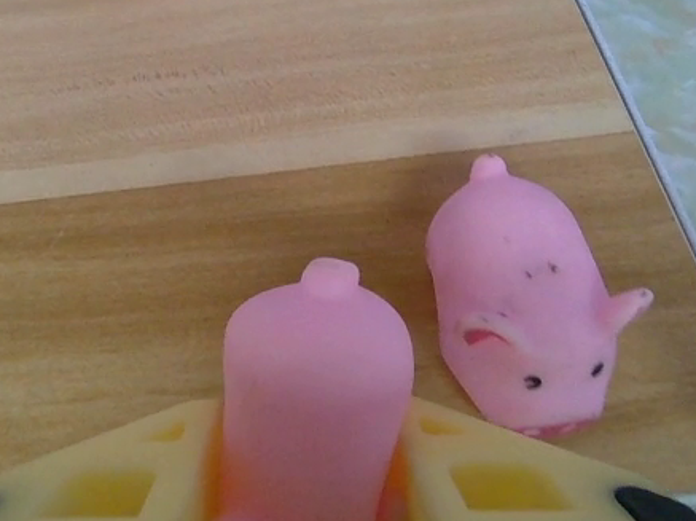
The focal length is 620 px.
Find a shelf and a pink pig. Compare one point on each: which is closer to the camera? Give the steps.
Shelf: pixel (97, 90), depth ~ 16.5 cm
Pink pig: pixel (316, 375), depth ~ 7.3 cm
Compare the depths: 7.3 < 16.5
Closer to the camera: pink pig
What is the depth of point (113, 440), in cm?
7.6
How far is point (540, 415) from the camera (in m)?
0.105
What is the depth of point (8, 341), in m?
0.132
